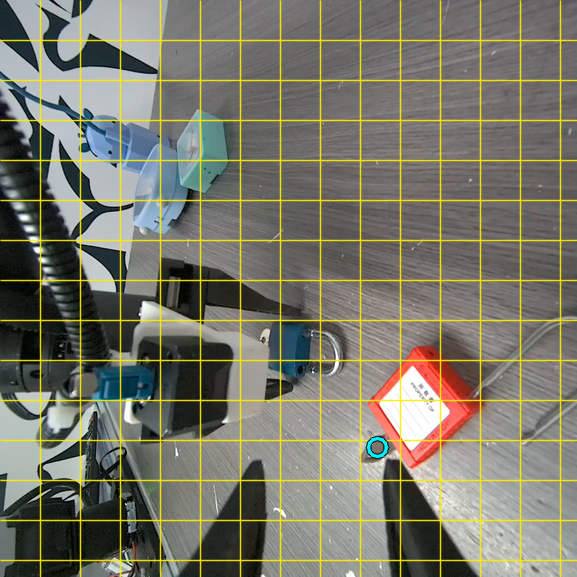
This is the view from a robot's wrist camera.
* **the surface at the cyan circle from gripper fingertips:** 0.12 m
